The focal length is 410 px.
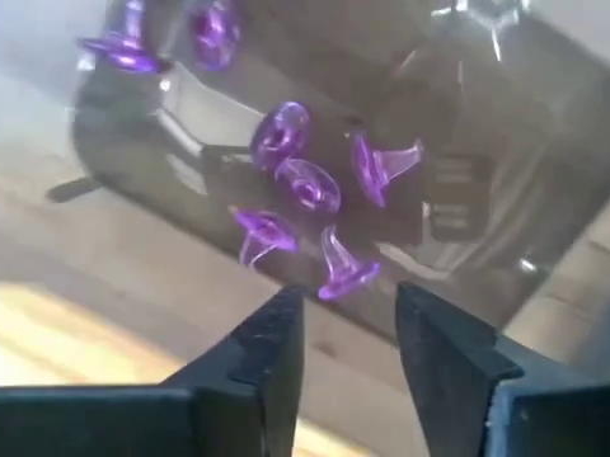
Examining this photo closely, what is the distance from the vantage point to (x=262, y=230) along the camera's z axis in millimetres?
153

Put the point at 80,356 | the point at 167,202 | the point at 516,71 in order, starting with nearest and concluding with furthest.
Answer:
the point at 516,71
the point at 167,202
the point at 80,356

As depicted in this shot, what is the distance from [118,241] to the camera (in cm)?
15.9

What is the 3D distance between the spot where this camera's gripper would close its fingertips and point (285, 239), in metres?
0.05

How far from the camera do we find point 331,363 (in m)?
0.17

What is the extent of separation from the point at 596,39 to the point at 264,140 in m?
0.11

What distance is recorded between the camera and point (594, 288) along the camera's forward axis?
15.1 cm

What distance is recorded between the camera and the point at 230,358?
0.07 meters

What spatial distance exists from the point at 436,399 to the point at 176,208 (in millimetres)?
112

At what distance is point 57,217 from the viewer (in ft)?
0.52

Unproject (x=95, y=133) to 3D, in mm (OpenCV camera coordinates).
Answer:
(-74, -33, 147)

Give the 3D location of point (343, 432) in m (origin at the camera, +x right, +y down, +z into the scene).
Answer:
(0.017, 0.089, 0.178)

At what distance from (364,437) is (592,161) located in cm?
14.1

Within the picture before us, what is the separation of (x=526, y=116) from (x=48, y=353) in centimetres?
20.6

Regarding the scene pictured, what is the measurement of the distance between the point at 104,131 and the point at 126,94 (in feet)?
0.05

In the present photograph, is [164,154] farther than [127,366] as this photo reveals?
No

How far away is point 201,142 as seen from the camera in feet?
0.47

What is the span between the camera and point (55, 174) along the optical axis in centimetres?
15.2

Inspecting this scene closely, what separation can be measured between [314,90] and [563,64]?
0.263 feet

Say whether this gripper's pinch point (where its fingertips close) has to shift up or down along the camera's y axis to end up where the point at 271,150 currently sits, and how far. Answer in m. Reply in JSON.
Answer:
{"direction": "up", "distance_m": 0.046}

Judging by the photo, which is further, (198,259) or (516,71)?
(198,259)

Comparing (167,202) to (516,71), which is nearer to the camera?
(516,71)

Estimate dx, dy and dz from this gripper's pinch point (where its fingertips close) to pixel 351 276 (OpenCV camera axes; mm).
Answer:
(4, -1, 47)

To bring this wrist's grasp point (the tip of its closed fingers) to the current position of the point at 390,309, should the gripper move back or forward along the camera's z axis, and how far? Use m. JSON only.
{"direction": "forward", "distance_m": 0.050}

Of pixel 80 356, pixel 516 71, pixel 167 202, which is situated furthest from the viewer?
pixel 80 356

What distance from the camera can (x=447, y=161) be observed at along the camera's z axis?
0.460ft

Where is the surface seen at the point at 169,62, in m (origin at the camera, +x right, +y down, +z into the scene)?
(-0.045, -0.055, 0.137)
